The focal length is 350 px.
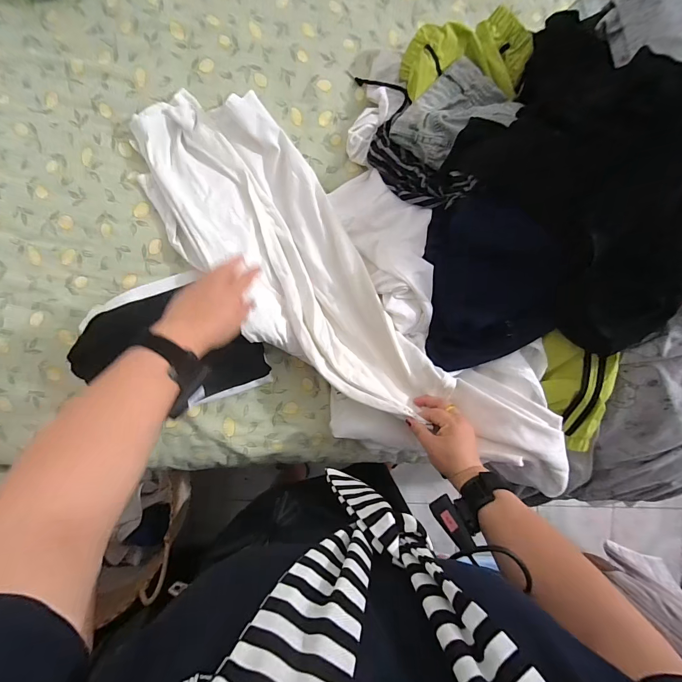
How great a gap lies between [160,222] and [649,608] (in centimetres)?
137.8

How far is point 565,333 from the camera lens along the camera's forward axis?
19.64 inches

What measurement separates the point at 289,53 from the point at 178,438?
2.284ft

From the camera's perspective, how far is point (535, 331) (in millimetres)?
518

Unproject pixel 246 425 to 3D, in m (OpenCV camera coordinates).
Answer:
(-0.165, 0.148, 0.619)

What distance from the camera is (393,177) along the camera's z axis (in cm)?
59.7

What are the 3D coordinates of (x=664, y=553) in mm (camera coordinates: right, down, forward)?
(1146, 751, 1253)

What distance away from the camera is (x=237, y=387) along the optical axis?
613mm

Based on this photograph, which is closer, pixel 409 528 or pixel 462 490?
pixel 409 528

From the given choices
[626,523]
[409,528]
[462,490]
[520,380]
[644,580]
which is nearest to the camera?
[409,528]

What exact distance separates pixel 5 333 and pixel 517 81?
0.94m

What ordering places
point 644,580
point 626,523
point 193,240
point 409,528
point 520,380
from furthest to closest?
1. point 626,523
2. point 644,580
3. point 193,240
4. point 520,380
5. point 409,528

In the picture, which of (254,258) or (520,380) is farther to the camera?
(254,258)

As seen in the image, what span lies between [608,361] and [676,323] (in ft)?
0.29

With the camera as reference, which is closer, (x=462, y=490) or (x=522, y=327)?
(x=462, y=490)

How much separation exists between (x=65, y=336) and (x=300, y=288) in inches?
15.44

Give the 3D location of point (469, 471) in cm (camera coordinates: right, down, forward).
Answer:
(17.2, 17.4, 47.2)

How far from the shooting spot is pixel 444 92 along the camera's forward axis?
592mm

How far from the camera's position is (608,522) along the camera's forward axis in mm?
1267

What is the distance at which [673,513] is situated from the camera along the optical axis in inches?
50.33

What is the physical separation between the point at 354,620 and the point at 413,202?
56.1cm

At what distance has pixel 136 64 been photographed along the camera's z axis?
0.60 m

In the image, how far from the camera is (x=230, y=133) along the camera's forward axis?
61.6 cm
